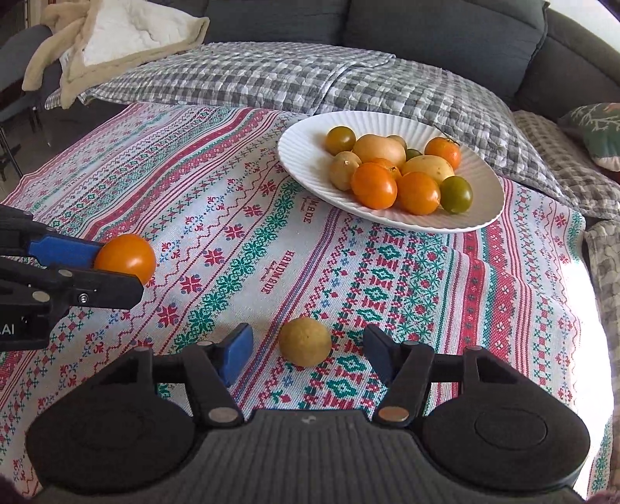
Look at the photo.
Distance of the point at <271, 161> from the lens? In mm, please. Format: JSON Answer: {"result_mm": 272}
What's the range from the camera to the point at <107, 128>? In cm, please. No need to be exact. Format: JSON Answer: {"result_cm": 39}
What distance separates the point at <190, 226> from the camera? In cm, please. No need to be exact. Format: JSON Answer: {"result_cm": 21}
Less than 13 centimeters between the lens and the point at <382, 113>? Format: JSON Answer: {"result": false}
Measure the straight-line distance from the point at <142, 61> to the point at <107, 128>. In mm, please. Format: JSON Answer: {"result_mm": 561}
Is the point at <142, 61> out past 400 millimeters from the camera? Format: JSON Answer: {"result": true}
